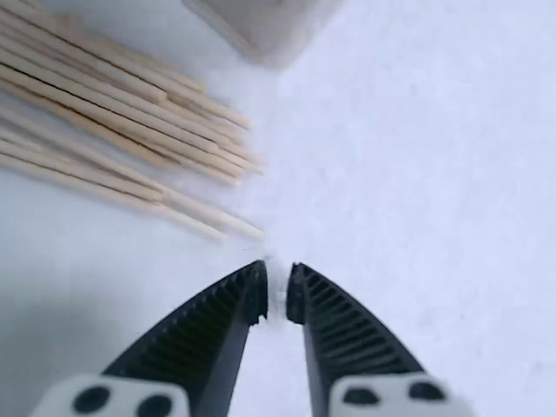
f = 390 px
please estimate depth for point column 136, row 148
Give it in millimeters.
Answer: 186 millimeters
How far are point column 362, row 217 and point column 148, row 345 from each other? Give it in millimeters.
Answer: 140 millimeters
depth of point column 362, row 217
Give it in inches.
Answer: 8.2 inches
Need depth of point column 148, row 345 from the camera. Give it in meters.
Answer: 0.091 meters
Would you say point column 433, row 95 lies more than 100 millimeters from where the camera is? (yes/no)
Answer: yes
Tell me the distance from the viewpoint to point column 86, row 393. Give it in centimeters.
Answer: 7.3 centimeters
